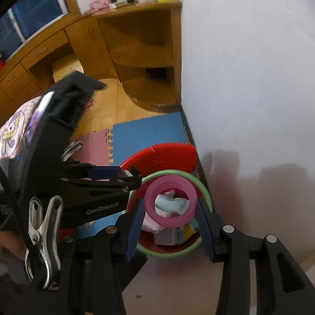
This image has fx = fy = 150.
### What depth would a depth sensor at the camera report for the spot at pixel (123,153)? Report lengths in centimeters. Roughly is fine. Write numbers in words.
one hundred one centimetres

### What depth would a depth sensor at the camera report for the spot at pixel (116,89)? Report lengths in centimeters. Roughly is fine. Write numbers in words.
one hundred twenty-nine centimetres

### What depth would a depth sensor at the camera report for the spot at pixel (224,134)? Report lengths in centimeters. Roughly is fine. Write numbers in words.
forty-one centimetres

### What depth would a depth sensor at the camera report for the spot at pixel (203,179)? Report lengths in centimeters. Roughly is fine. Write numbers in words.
eighty-two centimetres

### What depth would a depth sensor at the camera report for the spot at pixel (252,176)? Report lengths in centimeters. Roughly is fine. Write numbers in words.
twenty-nine centimetres

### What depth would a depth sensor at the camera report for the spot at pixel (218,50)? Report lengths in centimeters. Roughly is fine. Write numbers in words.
twenty-nine centimetres

